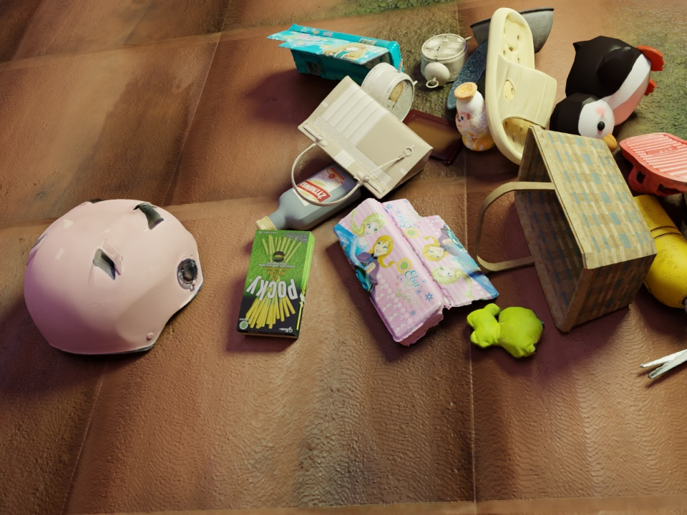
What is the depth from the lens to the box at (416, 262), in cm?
90.9
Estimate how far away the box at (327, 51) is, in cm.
115.3
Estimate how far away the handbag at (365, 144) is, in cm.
99.0
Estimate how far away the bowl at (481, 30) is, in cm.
114.0
